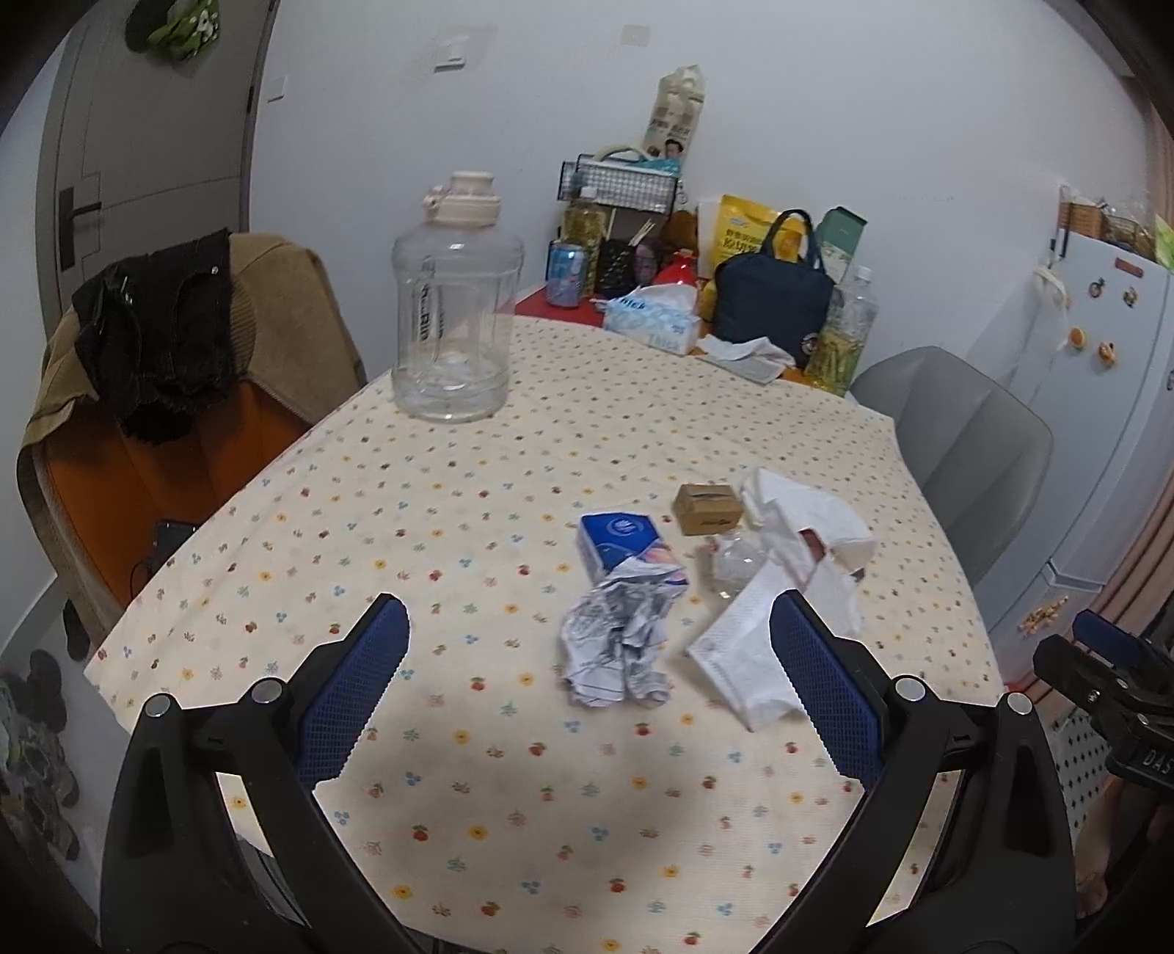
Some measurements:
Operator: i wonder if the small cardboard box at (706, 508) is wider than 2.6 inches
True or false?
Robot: False.
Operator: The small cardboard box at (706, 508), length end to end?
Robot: Approx. 2.1 inches.
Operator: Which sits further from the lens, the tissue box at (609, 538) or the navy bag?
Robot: The navy bag.
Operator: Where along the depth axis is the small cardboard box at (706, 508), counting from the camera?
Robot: Approx. 13.0 inches.
